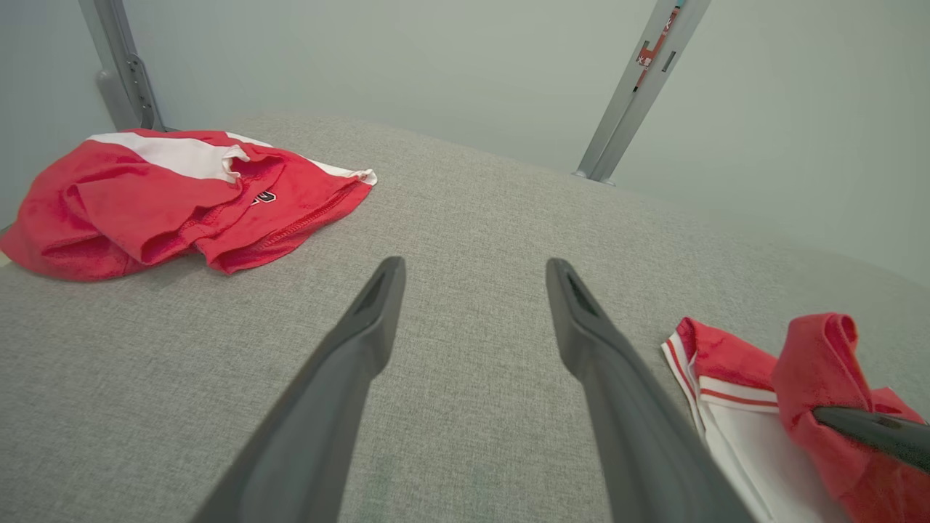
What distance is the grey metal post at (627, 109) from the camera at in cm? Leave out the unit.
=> 67
